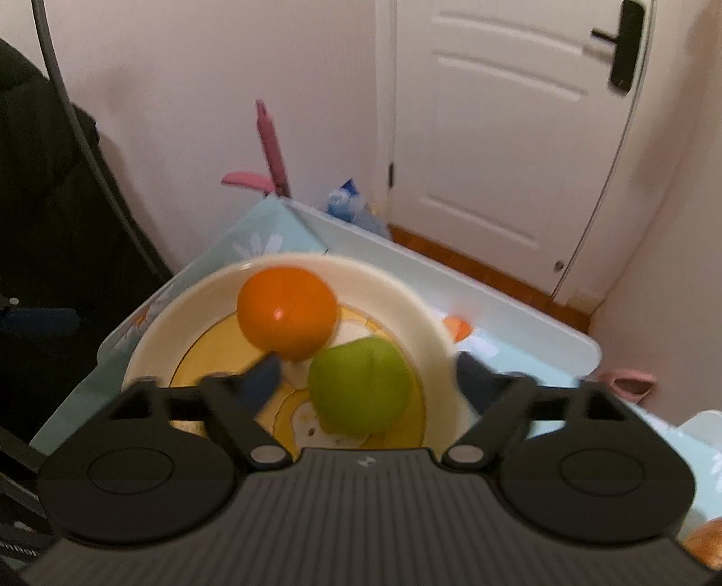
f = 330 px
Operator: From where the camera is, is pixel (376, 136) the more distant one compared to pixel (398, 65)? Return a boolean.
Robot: True
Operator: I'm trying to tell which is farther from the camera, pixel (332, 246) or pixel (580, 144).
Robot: Pixel (580, 144)
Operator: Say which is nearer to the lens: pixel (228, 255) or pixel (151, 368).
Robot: Pixel (151, 368)
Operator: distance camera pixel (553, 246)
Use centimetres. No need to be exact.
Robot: ~105 cm
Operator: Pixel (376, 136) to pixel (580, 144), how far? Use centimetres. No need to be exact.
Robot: ~72 cm
